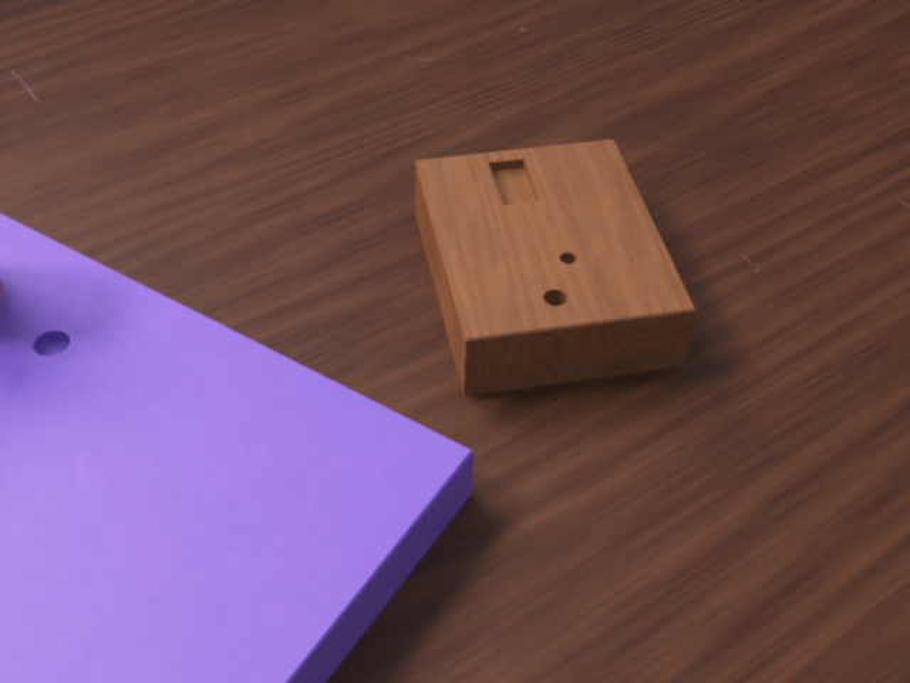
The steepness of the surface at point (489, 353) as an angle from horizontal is 90 degrees.
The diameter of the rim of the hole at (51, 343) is 0.3 in.
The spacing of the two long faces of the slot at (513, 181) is 0.4 in.
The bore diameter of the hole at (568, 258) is 0.2 in.
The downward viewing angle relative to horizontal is 46 degrees.
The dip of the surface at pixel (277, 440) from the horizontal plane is 0 degrees.
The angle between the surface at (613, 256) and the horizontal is 0 degrees.
